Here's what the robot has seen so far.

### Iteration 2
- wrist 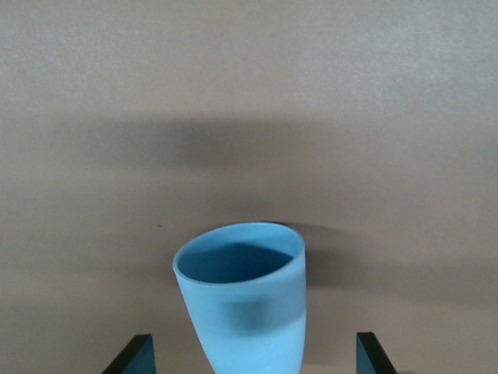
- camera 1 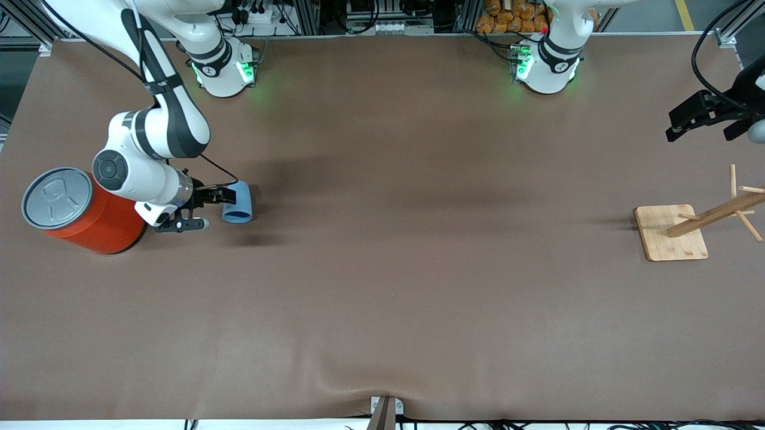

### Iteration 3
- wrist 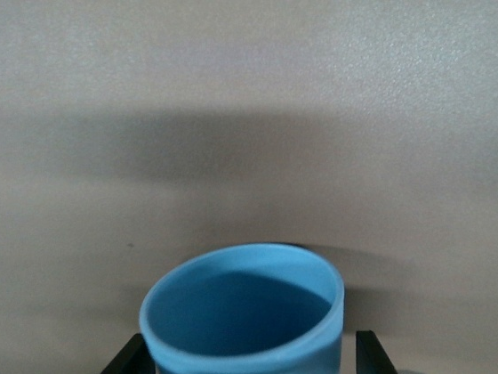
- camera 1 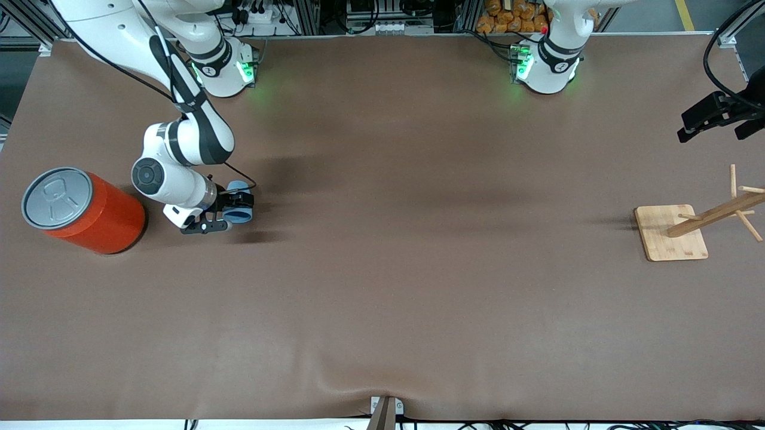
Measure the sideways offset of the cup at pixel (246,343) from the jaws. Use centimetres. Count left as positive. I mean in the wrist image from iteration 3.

0.6

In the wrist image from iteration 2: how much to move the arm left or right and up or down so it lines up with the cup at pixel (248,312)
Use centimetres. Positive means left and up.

[0.6, 0.1]

